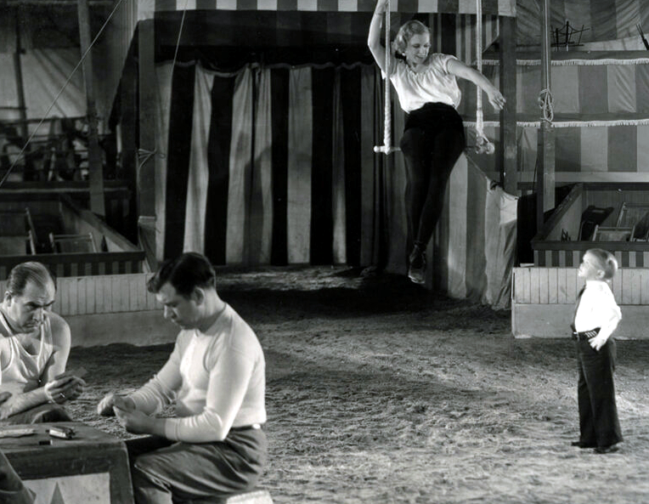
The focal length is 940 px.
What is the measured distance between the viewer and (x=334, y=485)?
409 cm

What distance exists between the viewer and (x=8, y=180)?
9.70m

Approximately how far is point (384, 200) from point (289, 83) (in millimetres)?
1624

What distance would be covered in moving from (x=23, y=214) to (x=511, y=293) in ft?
15.7

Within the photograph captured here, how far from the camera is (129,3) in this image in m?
8.45

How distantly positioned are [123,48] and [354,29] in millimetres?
2347

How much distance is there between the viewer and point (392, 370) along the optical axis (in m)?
6.50

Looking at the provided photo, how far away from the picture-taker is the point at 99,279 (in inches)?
287

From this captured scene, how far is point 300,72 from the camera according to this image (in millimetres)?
9471

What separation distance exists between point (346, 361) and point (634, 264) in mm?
2470

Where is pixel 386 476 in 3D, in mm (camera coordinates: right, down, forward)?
(274, 988, 4239)

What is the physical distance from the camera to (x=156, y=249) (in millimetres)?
7745

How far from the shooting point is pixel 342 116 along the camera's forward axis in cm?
969

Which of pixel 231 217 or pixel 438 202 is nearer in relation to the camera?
pixel 438 202

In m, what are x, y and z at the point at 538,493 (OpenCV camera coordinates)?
(0.88, 0.99, 3.99)

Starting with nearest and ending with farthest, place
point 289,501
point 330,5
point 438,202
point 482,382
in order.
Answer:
1. point 289,501
2. point 438,202
3. point 482,382
4. point 330,5

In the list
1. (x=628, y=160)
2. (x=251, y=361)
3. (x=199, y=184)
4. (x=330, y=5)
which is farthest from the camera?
(x=628, y=160)

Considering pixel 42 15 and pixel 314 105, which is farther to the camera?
pixel 42 15

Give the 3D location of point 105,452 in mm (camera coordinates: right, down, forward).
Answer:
(-608, 556, 2633)

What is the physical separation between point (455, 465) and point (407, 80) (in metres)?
1.87

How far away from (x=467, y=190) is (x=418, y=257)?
13.3 feet

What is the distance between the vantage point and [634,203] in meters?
10.4

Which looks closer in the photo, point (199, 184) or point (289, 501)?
point (289, 501)
